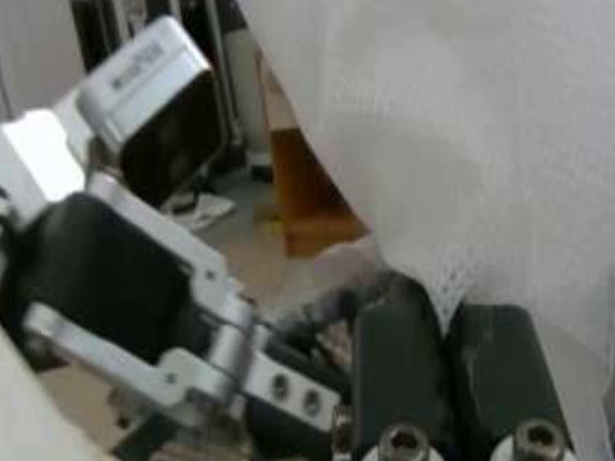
1. Ranking the spot at (x=516, y=299) and the spot at (x=59, y=217) by distance from the camera, which comes out farther?
The spot at (x=59, y=217)
2. Ranking the spot at (x=1, y=155) and the spot at (x=33, y=34) by distance from the camera, which comes out farther?
The spot at (x=33, y=34)
3. Ranking the spot at (x=279, y=221) and the spot at (x=383, y=136) by distance from the camera, which comes out farther?
The spot at (x=279, y=221)
